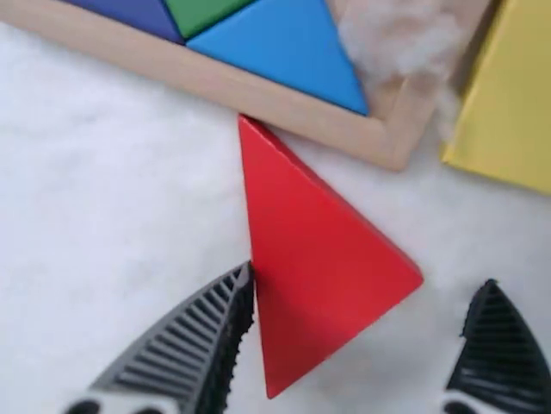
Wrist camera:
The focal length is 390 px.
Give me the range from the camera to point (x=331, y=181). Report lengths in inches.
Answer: approx. 4.5 inches
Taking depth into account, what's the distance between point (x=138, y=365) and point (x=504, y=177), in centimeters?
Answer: approx. 9.6 centimeters
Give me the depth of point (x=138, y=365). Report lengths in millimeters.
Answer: approx. 84 millimeters
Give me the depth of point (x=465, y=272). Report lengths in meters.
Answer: approx. 0.117 meters
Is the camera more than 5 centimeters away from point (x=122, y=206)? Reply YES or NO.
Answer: YES
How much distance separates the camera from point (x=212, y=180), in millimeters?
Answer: approx. 120 millimeters
